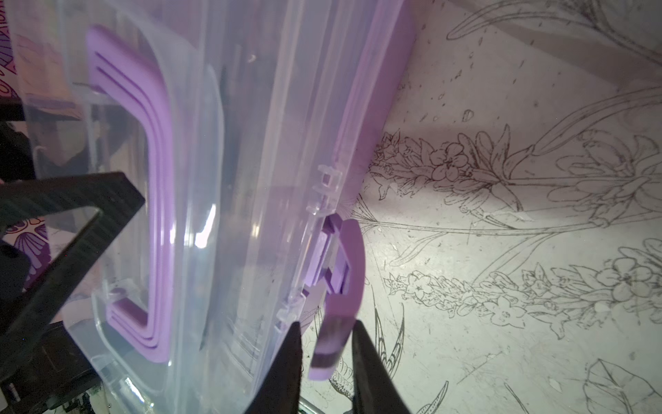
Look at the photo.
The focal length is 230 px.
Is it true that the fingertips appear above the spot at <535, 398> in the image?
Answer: yes
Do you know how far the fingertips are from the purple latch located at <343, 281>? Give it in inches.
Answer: 0.8 inches
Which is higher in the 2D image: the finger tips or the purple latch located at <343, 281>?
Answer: the purple latch located at <343, 281>
